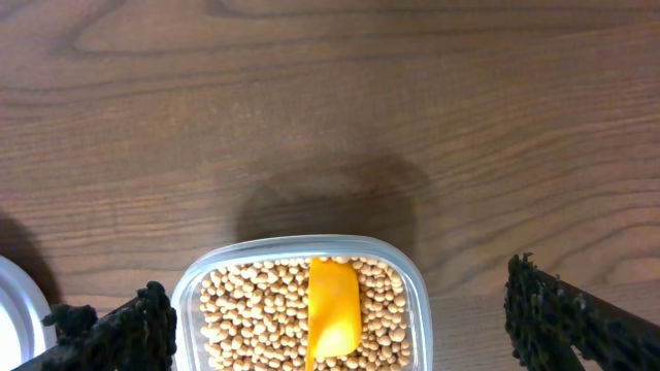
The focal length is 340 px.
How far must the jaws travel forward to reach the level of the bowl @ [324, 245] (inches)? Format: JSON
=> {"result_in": 4.0}
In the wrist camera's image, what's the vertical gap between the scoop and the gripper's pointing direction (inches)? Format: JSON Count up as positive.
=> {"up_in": -3.6}
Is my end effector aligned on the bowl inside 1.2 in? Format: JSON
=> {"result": false}
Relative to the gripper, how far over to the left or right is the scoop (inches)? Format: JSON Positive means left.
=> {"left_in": -0.2}
